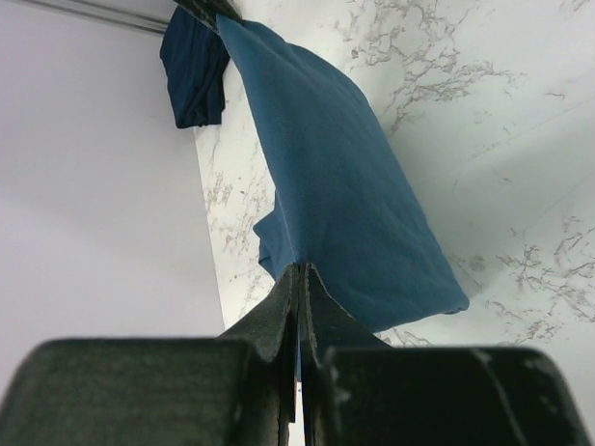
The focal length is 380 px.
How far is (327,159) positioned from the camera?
18.2cm

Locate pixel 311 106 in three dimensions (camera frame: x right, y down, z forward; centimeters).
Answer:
(0.7, -5.8, 18.9)

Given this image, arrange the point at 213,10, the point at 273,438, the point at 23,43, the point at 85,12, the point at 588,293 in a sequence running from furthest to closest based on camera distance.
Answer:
the point at 85,12, the point at 23,43, the point at 588,293, the point at 213,10, the point at 273,438

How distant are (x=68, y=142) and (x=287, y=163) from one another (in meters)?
0.642

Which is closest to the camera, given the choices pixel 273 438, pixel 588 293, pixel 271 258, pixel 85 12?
pixel 273 438

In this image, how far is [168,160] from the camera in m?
0.760

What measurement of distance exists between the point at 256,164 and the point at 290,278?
471 millimetres

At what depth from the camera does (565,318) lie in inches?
9.52

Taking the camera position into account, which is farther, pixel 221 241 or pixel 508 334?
pixel 221 241

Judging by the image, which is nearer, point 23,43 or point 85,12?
point 23,43

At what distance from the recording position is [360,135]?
0.740 feet

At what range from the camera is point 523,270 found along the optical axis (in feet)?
0.862

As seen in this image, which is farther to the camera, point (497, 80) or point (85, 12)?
point (85, 12)

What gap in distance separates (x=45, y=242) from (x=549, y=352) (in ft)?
2.180

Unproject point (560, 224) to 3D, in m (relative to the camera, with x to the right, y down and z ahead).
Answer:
(0.172, 0.001, 0.242)

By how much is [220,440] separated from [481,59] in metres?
0.324

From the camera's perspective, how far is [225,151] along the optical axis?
68.1cm

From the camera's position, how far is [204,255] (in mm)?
744

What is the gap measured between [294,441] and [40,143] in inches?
28.13

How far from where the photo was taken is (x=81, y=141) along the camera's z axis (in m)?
0.672

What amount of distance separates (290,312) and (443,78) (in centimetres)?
28.4

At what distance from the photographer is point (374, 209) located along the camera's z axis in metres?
0.201

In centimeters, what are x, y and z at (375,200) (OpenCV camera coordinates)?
(4.2, -1.2, 20.4)
